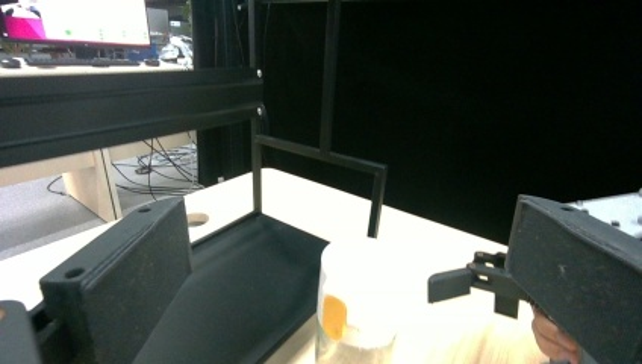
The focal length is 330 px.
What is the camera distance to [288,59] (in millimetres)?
1312

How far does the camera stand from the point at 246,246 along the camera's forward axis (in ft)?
1.399

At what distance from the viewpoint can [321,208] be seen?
1.815ft

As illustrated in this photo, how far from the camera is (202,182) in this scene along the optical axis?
62.16 inches

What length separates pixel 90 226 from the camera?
1.513 metres

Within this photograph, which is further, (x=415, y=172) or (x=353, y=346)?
(x=415, y=172)

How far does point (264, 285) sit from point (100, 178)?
1462 millimetres

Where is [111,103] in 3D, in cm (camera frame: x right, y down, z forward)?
(-18.5, -6.9, 28.7)

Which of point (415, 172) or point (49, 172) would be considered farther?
point (49, 172)

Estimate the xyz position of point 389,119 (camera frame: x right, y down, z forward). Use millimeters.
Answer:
(237, -219, 1137)

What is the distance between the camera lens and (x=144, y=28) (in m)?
1.688

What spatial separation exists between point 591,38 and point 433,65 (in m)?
0.379

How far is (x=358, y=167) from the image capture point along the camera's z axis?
36.9cm

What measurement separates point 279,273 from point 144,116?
0.717 feet

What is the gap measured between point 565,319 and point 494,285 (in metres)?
0.213

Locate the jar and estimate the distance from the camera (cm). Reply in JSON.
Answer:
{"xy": [353, 304], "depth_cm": 18.8}

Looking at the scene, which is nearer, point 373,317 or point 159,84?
point 373,317

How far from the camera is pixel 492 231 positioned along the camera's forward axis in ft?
3.394
